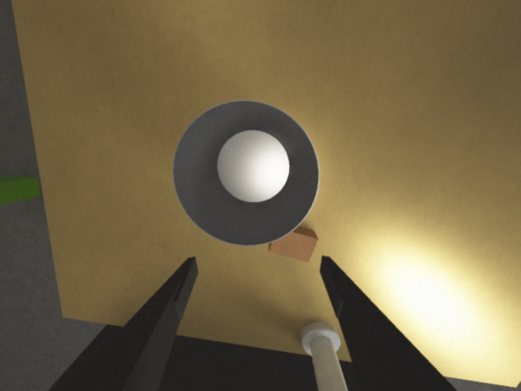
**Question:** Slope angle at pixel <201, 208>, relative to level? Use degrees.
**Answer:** about 80°

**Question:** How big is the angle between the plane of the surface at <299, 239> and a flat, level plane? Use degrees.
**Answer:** about 1°

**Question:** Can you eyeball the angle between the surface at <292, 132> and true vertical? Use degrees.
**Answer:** about 11°

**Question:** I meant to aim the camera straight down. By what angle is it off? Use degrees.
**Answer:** about 16°

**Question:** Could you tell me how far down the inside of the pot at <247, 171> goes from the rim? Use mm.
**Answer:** about 125 mm

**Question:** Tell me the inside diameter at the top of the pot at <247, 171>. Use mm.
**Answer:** about 193 mm

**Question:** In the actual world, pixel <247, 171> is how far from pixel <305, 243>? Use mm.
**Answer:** about 177 mm

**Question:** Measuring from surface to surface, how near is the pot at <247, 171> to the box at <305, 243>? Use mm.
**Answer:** about 34 mm

